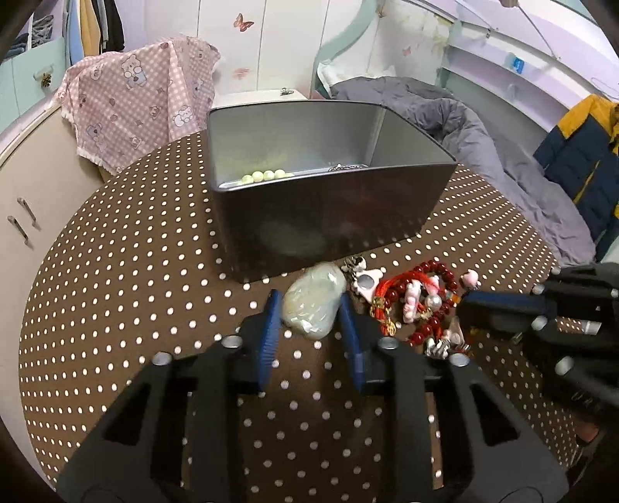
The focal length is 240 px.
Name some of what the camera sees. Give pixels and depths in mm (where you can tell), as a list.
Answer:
- dark tin (328, 216): 114 mm
- silver chain (346, 166)
- pale jade pendant (314, 299): 120 mm

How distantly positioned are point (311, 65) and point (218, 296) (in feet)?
5.500

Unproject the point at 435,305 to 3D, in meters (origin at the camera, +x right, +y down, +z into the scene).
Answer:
(0.075, 0.039, 0.126)

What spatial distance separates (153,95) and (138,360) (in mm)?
865

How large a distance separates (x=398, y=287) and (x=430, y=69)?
219.2 cm

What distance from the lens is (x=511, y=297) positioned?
0.290 feet

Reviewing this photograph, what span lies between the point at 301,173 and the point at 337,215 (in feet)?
0.321

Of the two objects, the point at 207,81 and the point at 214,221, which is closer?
the point at 214,221

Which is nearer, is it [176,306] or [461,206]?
[176,306]

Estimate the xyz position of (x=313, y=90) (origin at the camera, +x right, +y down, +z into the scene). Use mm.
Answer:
(16, -1024, 1420)

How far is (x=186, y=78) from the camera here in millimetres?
625

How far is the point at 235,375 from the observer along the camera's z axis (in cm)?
6.5

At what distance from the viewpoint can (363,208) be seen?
11.9 centimetres

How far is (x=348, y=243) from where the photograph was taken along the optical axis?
14.0cm

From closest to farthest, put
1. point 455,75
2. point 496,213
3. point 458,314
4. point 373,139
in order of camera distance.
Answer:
point 458,314, point 373,139, point 496,213, point 455,75

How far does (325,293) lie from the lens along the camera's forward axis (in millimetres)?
123

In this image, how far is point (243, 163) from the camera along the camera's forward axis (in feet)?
0.561

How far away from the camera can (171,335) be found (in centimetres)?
10.5
